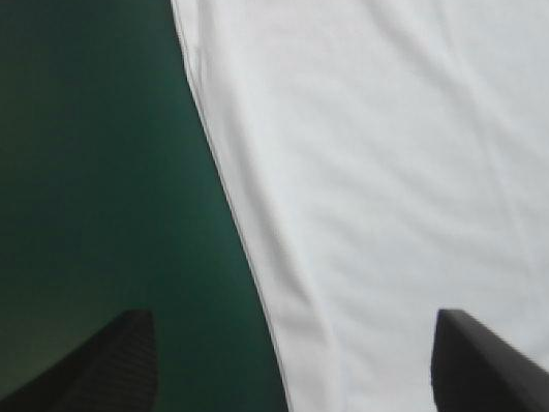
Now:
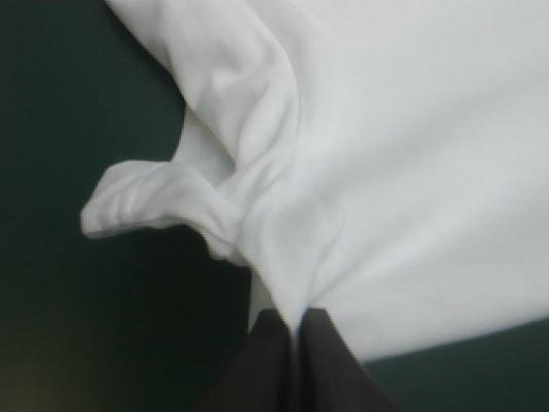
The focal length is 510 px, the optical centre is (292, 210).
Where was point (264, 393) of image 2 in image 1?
on the gripper
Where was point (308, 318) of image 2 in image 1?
on the gripper
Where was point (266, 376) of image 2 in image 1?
on the gripper
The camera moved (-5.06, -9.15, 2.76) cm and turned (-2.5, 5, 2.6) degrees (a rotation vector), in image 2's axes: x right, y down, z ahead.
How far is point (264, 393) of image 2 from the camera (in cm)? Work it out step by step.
Same point in image 1: it moves with the camera, so can't triangulate
Depth: about 8.1 cm
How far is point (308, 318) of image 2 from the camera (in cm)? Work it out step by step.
Same point in image 1: it moves with the camera, so can't triangulate
Depth: about 10.8 cm
